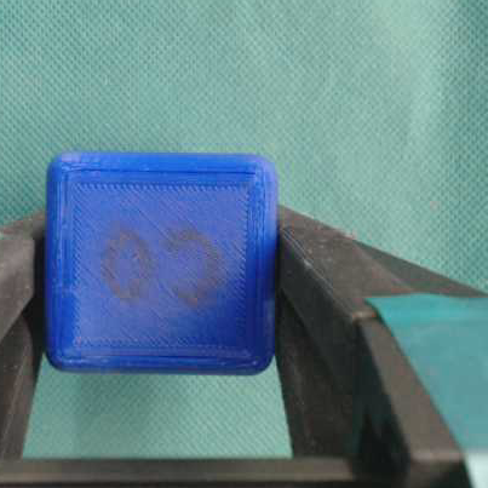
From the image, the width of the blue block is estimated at 4 cm.
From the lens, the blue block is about 13 cm away.
